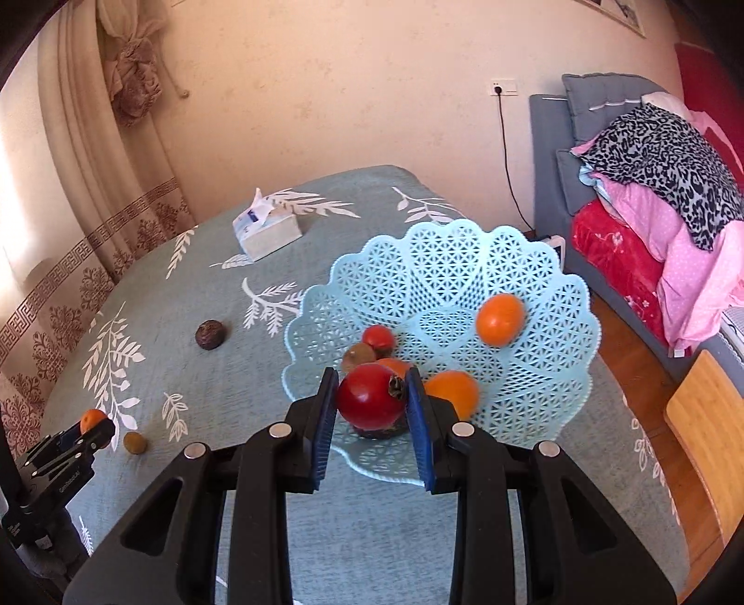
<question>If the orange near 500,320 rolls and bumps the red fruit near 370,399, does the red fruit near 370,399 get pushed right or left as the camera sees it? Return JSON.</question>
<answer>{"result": "left"}</answer>
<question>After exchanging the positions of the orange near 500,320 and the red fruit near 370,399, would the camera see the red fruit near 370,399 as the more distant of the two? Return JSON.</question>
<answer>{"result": "yes"}</answer>
